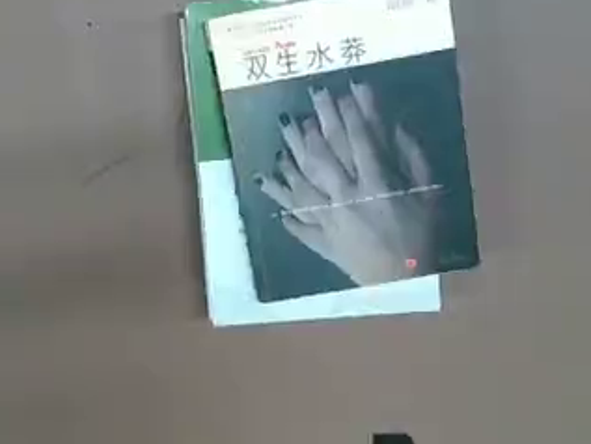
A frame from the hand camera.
Query: Depth estimate for the point at [312, 8], please. [inches] Return JSON.
Result: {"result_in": 19.3}
Query: The point at [131, 168] is how far from the camera? [inches] Return JSON.
Result: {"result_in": 21.9}
Query: Camera-to-point at [25, 230] range? [inches] Return JSON.
Result: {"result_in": 21.8}
Query: The point at [45, 6] — depth? [inches] Return JSON.
Result: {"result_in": 20.5}
Query: Estimate the distance that separates the point at [383, 122] and the point at [312, 8]. [inches] Return JSON.
Result: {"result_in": 3.7}
Query: Let me check the distance from the point at [131, 168] to the point at [166, 215]. [inches] Return JSON.
Result: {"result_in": 1.8}
Query: Could you estimate how far the point at [513, 135] is from the camera? [inches] Return JSON.
Result: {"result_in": 23.2}
Query: What is the distance between the camera and the point at [383, 122]? [inches] Return JSON.
Result: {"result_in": 20.4}
